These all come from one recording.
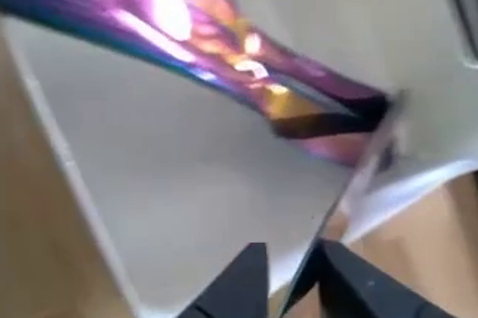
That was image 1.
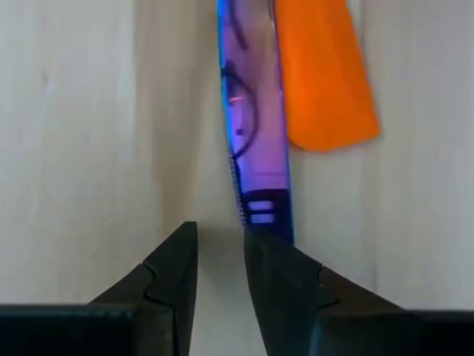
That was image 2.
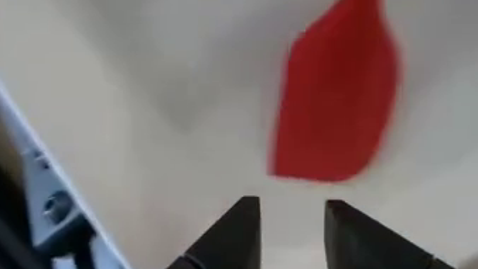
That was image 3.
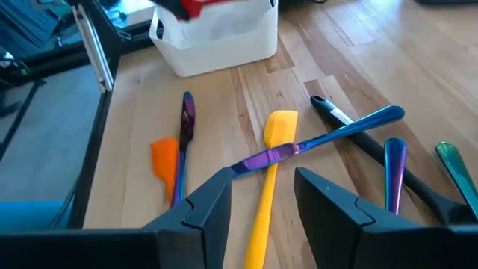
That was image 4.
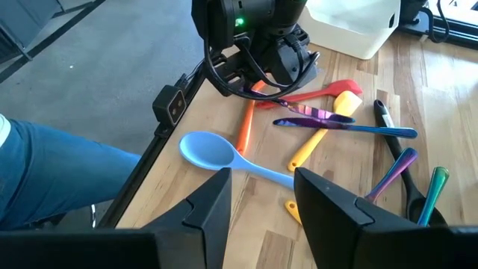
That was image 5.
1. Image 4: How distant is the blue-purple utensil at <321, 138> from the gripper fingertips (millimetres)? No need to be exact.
approx. 183 millimeters
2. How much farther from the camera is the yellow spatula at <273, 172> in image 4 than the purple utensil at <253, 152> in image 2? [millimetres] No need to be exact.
168 millimeters
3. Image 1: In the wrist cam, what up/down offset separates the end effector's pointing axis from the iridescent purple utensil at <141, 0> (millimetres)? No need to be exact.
55 millimeters up
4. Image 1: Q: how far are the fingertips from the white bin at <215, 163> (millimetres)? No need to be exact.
approx. 111 millimeters
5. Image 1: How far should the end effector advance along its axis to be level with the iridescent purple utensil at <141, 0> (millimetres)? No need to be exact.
approx. 34 millimeters
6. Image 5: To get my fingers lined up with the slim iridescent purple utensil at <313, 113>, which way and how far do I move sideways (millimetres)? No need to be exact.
111 millimeters to the right
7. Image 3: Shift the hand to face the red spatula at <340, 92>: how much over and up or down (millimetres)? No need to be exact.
24 millimeters to the right, then 14 millimeters up
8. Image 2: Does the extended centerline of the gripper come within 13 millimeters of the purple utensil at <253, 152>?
no
